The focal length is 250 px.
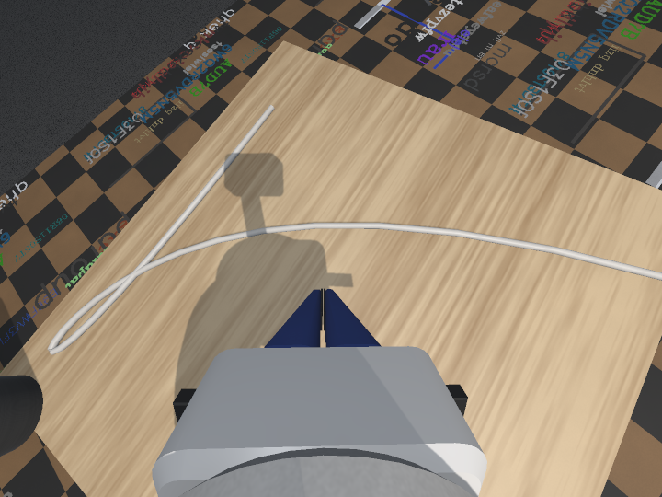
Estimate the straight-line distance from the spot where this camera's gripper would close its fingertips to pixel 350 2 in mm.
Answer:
336

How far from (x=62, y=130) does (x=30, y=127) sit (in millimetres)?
191

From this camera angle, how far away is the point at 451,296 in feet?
0.61

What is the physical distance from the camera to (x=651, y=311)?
0.560 feet

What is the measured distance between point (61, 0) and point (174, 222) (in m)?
2.38

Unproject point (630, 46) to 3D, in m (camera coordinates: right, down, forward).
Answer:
(0.271, -0.183, 0.228)

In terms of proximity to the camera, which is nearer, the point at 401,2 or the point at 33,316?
the point at 33,316

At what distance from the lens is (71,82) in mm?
1271

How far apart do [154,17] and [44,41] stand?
64.6cm

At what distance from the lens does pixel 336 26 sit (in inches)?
10.91

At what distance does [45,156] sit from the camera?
1154 millimetres

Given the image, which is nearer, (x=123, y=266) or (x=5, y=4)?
(x=123, y=266)

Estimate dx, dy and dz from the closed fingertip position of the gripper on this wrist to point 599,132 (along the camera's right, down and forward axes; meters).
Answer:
(0.228, -0.125, 0.062)

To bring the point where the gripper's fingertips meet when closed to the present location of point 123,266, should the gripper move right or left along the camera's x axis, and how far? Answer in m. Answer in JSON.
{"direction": "left", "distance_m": 0.181}

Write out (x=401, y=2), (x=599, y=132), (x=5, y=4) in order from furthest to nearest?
(x=5, y=4) > (x=401, y=2) > (x=599, y=132)

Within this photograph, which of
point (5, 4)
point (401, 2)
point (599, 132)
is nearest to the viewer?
point (599, 132)

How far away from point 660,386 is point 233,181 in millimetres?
344

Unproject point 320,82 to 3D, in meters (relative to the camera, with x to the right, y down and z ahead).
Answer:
(-0.011, -0.169, 0.257)

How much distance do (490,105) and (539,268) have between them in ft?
0.49

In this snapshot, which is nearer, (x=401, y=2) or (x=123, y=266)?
(x=123, y=266)

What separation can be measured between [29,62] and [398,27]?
84.58 inches

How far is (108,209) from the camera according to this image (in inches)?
9.65

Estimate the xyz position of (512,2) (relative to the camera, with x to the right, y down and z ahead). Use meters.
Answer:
(0.186, -0.251, 0.258)

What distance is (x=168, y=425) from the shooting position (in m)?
0.19

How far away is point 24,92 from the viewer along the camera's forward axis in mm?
1291

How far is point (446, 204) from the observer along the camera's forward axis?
20.7cm

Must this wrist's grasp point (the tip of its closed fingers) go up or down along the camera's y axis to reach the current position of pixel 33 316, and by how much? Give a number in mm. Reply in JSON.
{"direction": "down", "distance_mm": 31}
